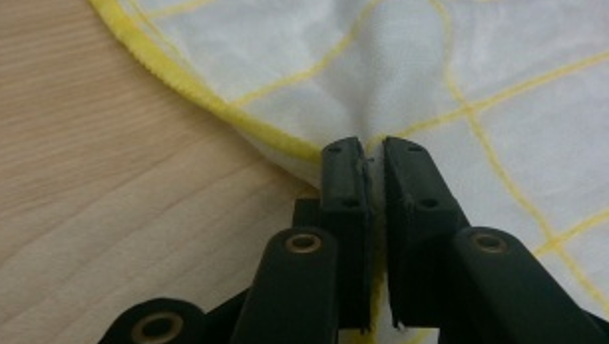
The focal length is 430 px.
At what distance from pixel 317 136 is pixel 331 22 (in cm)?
5.2

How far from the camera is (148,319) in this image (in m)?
0.061

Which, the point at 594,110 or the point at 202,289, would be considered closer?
the point at 202,289

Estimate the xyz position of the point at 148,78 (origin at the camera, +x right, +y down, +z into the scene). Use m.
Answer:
(-0.048, -0.029, 0.137)

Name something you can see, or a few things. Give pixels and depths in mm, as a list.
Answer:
- cloth (506, 42): 151 mm

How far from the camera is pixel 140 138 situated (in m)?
0.127

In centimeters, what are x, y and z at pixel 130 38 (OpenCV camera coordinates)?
(-5.6, -4.3, 14.1)

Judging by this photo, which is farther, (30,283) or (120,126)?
(120,126)

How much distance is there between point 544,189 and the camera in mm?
125

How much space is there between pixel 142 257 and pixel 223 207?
23mm

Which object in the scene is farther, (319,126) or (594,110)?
(594,110)

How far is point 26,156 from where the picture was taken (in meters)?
0.123

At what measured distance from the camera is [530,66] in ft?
0.480

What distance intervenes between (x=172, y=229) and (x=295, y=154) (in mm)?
38

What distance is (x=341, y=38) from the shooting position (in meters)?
0.140

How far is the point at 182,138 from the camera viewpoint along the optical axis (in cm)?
12.7

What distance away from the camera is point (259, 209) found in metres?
0.118

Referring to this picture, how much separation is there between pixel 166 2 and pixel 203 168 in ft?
0.219
